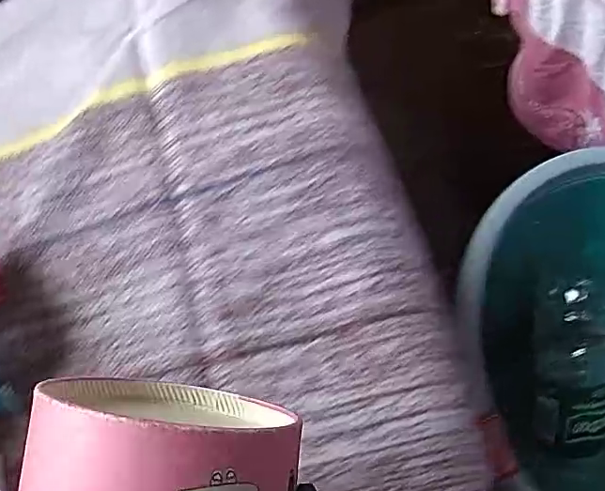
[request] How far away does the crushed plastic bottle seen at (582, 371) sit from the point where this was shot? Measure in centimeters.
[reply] 35
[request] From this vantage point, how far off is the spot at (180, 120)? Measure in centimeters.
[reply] 29
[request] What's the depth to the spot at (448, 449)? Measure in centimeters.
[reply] 19
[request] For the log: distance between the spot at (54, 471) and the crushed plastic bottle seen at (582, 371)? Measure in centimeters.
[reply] 35
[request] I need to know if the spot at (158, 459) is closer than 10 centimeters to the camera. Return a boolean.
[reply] True
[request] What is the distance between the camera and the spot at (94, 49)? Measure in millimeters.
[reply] 345
